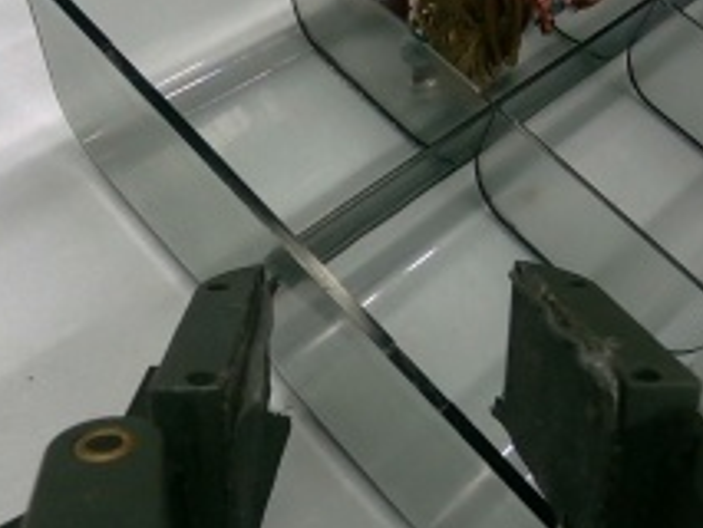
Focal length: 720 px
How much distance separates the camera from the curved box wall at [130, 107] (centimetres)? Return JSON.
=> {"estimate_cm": 11.0}
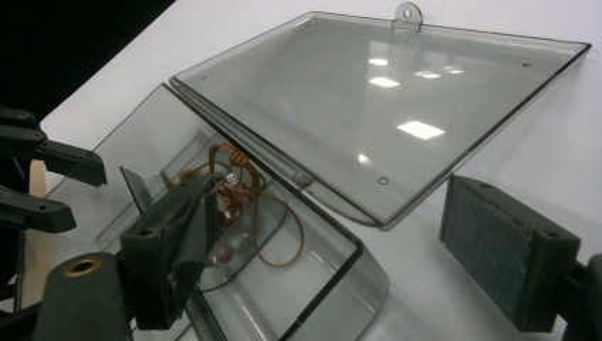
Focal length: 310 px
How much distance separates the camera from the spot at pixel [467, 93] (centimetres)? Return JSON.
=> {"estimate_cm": 14.6}
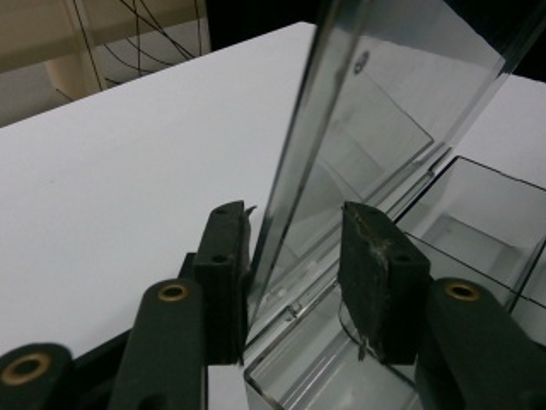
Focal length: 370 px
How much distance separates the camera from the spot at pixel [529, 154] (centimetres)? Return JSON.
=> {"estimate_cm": 31.9}
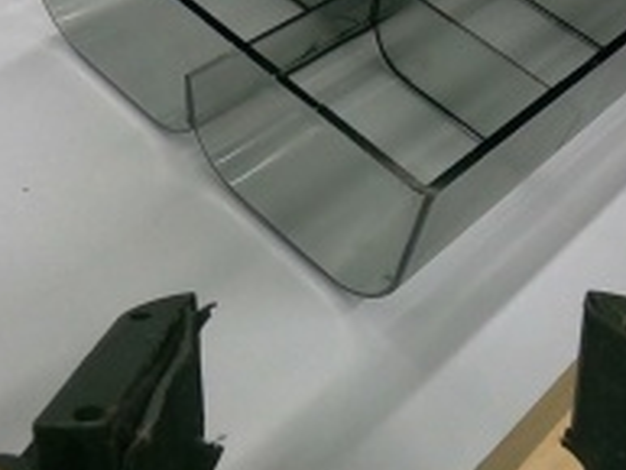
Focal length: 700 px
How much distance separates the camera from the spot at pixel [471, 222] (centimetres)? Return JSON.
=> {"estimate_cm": 15.2}
